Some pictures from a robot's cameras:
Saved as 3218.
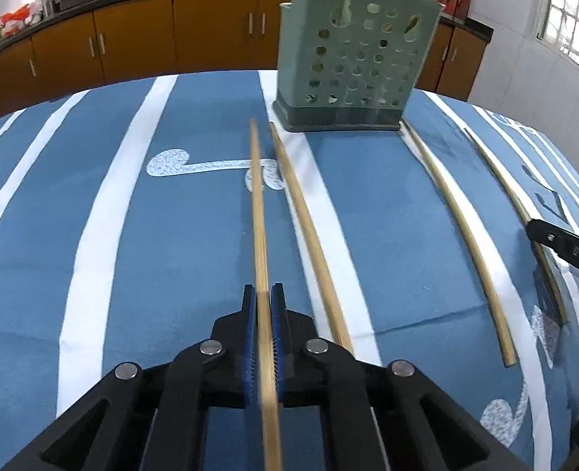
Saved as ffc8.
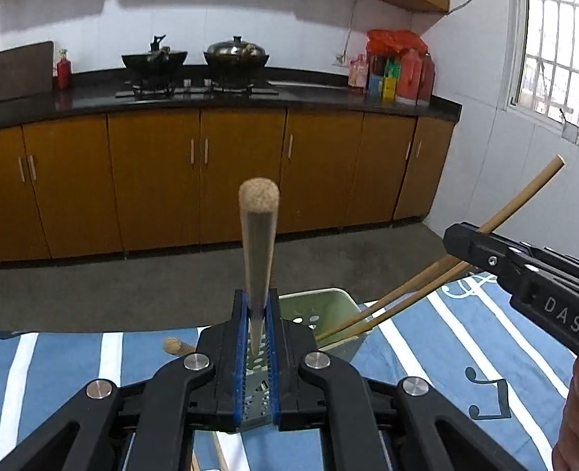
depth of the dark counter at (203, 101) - 113.2 centimetres.
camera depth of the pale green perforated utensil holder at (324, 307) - 30.0 centimetres.
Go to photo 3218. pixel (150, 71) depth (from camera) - 101.5 centimetres.
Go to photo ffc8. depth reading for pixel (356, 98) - 160.0 centimetres.
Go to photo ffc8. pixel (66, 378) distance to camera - 28.3 centimetres.
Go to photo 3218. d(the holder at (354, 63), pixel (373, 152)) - 7.7 centimetres.
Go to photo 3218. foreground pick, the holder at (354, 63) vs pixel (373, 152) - The holder at (354, 63).
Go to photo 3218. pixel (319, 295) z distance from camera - 13.6 centimetres.
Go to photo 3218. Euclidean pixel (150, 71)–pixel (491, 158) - 135.4 centimetres.
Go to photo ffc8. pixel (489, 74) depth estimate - 140.3 centimetres.
